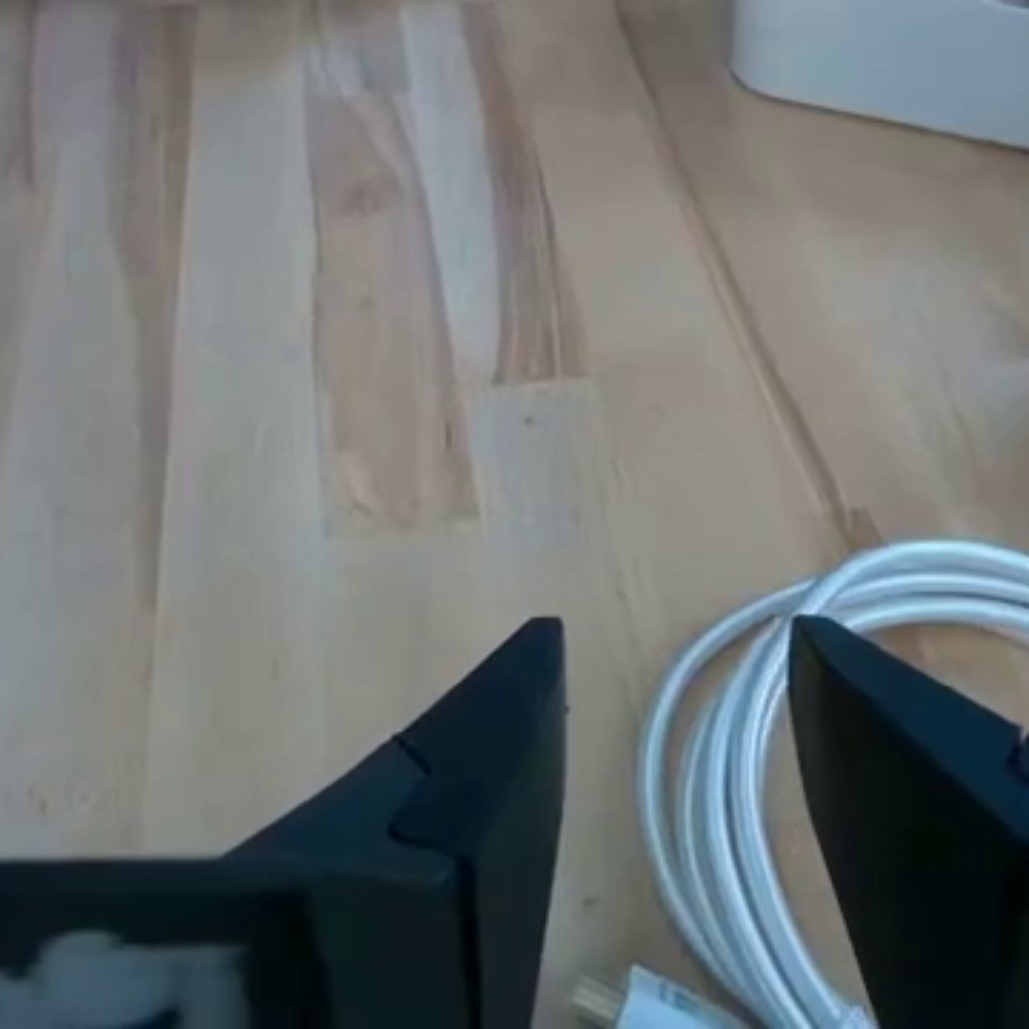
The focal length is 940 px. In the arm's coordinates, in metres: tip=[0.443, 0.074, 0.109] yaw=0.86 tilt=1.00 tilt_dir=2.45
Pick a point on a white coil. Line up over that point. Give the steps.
White coil: pixel (1027, 595)
Spot straight below the gripper: (665, 913)
Offset right in the image: about 0.099 m
Offset up in the image: about 0.081 m
Image right, in the arm's axes = (cos(yaw), sin(yaw)) = (cos(0.86), sin(0.86)) = (0.652, 0.758)
Image up, in the arm's axes = (-sin(yaw), cos(yaw)) = (-0.758, 0.652)
Move = offset right * image right + offset up * image up = 0.099 * (0.652, 0.758) + 0.081 * (-0.758, 0.652) = (0.003, 0.128) m
New position = tip + move = (0.443, 0.074) + (0.003, 0.128) = (0.446, 0.202) m
Distance to move = sqrt(0.003^2 + 0.128^2) = 0.128 m
Lined up already (within 0.02 m)? 0.128 >= 0.02, so no
